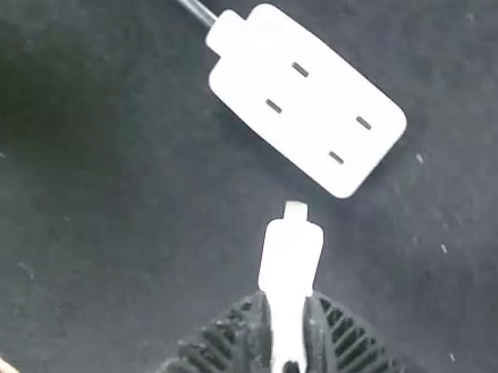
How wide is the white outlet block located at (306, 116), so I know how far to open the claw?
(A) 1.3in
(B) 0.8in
(A) 1.3in
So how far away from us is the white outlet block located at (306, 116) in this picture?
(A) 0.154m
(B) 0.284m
(A) 0.154m
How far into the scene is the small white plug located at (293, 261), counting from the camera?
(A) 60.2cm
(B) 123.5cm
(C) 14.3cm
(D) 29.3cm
(C) 14.3cm
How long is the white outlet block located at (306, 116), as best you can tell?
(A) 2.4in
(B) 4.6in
(A) 2.4in
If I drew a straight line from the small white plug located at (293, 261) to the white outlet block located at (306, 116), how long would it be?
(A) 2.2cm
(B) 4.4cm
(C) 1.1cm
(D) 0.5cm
(B) 4.4cm
